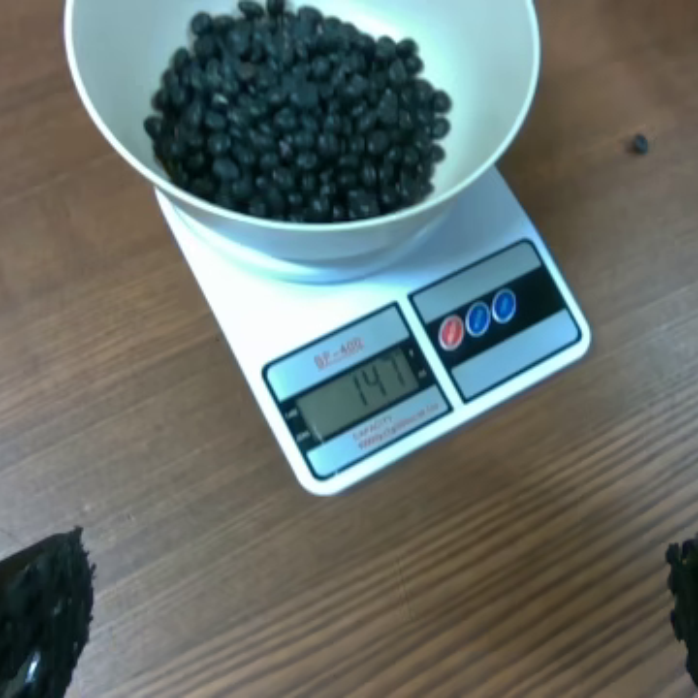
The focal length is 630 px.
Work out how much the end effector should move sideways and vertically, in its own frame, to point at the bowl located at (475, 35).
The in-plane displacement from the gripper axis to the bowl located at (475, 35) amounts to 0.033 m to the right and 0.075 m up.

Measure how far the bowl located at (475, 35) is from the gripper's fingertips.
Around 0.244 m, I'd say.

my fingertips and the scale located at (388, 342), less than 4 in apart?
No

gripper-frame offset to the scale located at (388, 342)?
The gripper should go 0.004 m to the left, 0.048 m down and 0.182 m forward.

